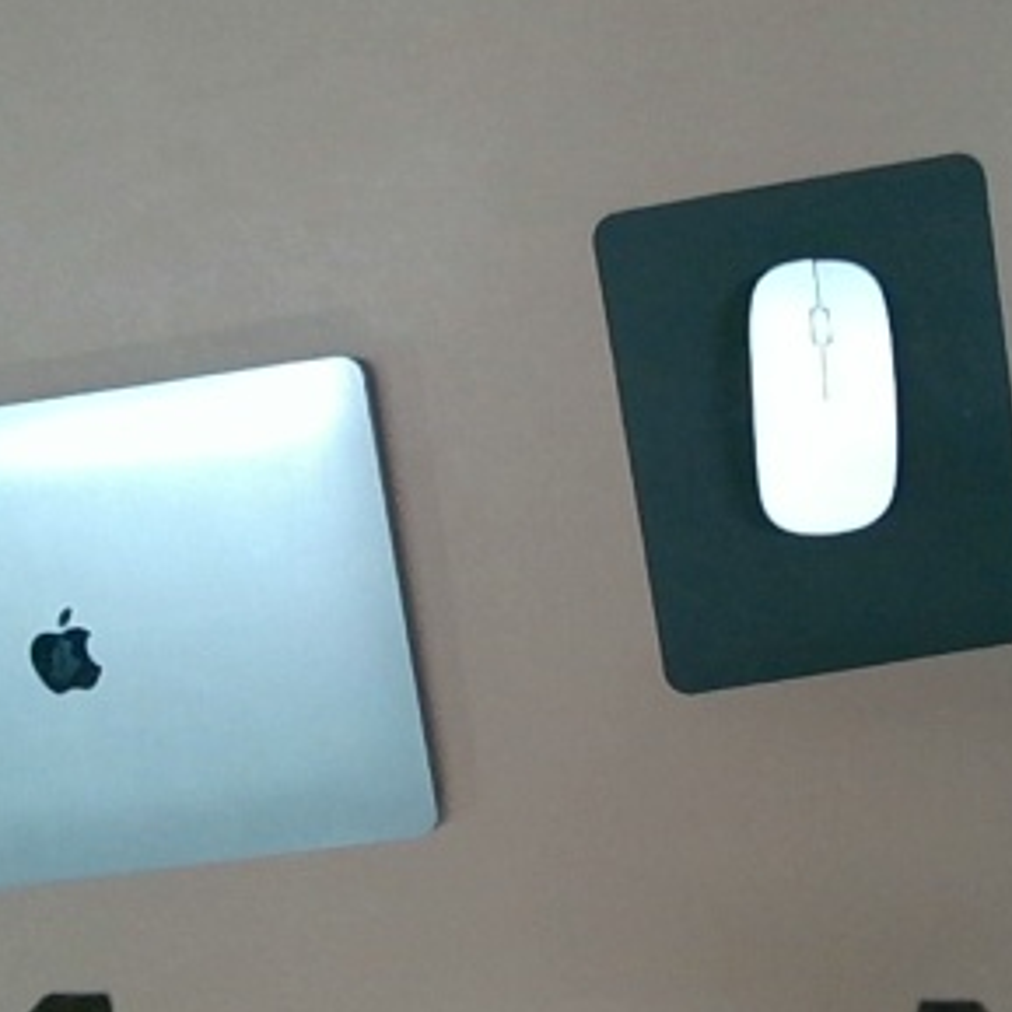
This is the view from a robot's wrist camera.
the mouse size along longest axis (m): 0.111
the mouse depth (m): 0.547
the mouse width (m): 0.058
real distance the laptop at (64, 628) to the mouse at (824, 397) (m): 0.339
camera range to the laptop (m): 0.588
